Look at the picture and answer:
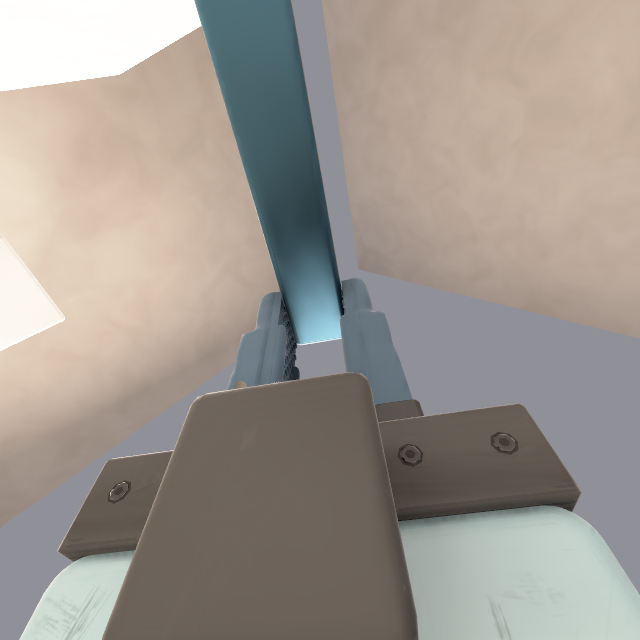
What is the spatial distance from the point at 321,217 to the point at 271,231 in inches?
0.76

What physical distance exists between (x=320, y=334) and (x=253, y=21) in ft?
0.357

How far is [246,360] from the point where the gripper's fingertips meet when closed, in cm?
5.3

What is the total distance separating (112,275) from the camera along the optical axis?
2.456 metres

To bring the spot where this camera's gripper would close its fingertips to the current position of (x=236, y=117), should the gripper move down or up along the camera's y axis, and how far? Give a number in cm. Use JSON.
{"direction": "up", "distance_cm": 5.8}

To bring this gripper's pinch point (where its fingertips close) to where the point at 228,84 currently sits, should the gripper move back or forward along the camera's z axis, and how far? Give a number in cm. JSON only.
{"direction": "back", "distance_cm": 5.9}

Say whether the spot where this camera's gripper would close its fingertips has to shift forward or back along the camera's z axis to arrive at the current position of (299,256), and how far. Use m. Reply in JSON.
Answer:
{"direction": "back", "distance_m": 0.028}

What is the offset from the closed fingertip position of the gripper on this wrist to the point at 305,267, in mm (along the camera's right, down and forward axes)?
(-5, -16, -25)

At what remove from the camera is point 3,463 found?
7.610 ft

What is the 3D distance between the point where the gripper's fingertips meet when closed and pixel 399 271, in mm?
4148

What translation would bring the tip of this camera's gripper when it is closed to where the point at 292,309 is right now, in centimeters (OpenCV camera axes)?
(-1.1, 0.0, -1.4)

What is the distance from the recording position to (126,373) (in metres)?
2.735

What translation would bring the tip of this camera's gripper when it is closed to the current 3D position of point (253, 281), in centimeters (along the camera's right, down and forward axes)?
(-66.9, -38.3, 320.1)

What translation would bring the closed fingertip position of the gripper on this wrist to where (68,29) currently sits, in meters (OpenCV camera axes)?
(-0.367, -0.421, 0.330)

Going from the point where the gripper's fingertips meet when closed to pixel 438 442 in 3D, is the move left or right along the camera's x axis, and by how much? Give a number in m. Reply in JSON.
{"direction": "right", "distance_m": 0.025}

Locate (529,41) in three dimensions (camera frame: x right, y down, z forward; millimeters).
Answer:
(1422, -1891, 2263)

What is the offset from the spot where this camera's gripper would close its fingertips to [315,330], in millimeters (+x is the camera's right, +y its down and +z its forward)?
(-1, 9, -7)

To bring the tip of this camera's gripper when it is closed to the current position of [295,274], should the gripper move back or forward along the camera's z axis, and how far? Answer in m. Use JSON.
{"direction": "back", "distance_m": 0.023}

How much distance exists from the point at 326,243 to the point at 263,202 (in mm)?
27

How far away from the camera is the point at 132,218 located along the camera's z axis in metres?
2.440
